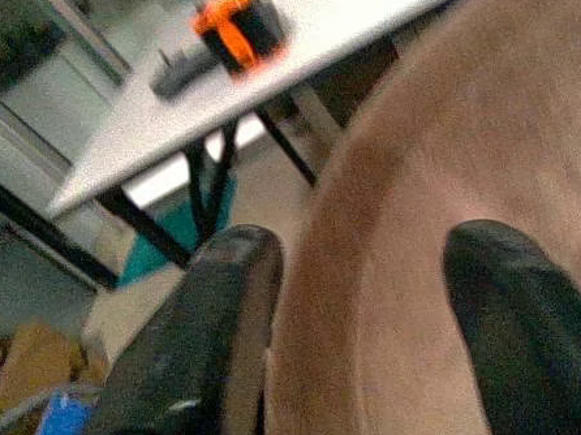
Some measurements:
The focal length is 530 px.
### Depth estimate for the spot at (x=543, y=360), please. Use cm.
6.4

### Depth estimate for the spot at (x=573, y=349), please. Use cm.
6.2

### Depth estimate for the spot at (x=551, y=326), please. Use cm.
6.5

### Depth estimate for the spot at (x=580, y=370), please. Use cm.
6.0

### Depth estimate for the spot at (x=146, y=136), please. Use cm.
79.0

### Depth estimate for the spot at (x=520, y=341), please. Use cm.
6.9

